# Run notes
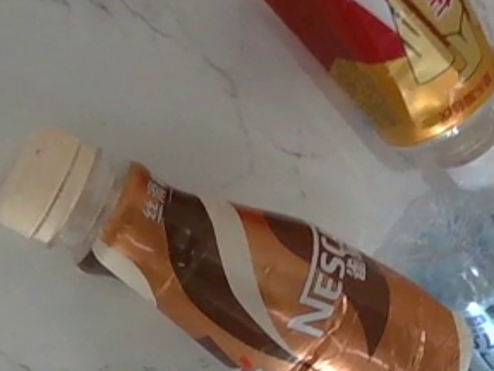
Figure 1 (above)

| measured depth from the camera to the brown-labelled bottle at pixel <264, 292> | 20.3 centimetres |
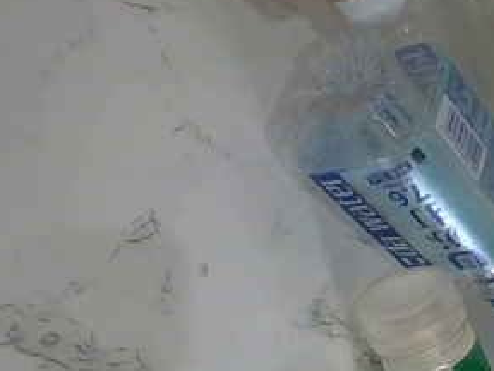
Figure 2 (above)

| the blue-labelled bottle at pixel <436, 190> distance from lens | 22.8 centimetres |
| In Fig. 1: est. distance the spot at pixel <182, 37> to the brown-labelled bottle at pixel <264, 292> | 10.3 centimetres |
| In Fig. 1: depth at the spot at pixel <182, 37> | 25.3 centimetres |
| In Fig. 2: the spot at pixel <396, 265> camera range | 29.3 centimetres |
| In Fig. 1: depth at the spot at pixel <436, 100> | 25.3 centimetres |
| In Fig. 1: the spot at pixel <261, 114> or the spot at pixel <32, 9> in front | the spot at pixel <32, 9> |
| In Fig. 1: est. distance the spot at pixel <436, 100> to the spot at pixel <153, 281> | 12.8 centimetres |
